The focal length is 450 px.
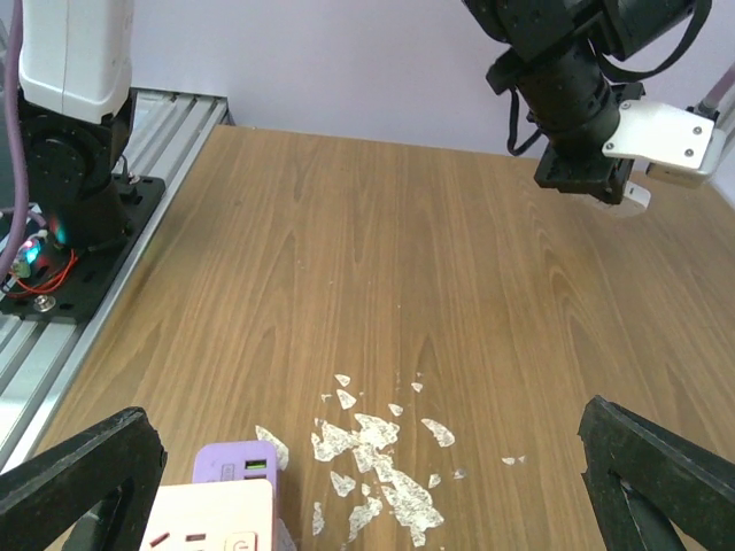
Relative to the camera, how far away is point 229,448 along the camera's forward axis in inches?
10.64

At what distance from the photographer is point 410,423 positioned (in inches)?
13.04

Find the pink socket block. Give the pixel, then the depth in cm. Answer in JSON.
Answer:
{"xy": [219, 519], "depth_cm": 19.2}

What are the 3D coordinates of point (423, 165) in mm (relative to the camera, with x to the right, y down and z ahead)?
(70, -145, 584)

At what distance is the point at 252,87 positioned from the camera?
0.63 m

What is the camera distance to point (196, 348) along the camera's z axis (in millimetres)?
356

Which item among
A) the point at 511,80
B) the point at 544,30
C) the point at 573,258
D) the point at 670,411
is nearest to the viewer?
the point at 544,30

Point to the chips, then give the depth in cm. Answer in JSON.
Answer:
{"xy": [373, 459], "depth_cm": 30.9}

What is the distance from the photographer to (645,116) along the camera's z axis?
13.88 inches

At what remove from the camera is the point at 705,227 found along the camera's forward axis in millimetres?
555

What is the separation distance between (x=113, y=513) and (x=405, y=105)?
628 millimetres

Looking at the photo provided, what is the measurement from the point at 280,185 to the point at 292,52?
0.20m

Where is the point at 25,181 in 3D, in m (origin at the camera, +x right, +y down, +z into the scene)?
(-0.255, -0.071, 0.329)

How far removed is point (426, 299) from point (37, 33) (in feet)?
1.13

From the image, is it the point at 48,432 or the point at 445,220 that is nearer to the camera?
the point at 48,432

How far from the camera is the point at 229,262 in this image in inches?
16.78

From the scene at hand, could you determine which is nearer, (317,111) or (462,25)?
(462,25)

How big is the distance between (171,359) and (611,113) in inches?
15.56

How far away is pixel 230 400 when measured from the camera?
0.33 meters
